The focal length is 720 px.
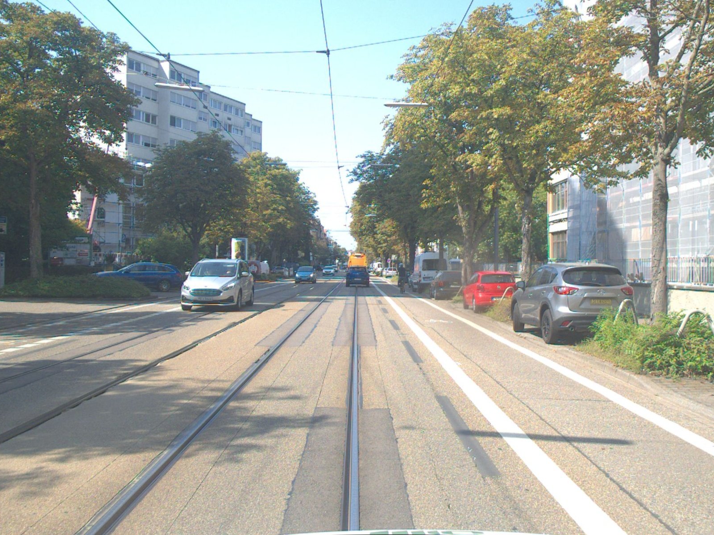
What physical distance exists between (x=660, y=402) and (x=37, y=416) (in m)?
6.90

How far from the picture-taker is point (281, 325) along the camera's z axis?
17621 mm

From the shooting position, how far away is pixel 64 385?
9007mm

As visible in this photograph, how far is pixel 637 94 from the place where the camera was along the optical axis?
11324 mm

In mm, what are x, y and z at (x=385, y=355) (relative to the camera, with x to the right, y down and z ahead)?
(481, 1406, 12150)

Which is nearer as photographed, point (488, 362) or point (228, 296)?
point (488, 362)

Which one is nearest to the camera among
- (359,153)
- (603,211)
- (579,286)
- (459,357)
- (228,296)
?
(459,357)

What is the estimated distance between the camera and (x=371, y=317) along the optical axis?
20.5 m

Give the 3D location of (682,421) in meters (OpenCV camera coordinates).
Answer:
(3.44, 1.55, 7.47)

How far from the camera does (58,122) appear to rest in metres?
27.0

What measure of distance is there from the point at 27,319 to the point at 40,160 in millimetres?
10520

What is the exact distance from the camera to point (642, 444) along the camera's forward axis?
20.6ft

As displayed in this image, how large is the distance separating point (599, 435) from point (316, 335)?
9345 mm

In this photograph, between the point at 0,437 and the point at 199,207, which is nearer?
the point at 0,437

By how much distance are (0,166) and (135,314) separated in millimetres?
9896

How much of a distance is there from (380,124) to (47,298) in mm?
14508

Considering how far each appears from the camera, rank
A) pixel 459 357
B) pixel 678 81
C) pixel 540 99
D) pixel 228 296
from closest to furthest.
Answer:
pixel 678 81 < pixel 459 357 < pixel 540 99 < pixel 228 296

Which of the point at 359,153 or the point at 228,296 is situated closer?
the point at 228,296

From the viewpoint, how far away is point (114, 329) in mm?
16611

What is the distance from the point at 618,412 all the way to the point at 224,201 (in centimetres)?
4673

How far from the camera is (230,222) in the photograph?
2716 inches

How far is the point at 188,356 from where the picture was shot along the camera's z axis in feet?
38.6

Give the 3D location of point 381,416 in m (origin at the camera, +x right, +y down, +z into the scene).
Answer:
(0.24, 1.42, 7.23)
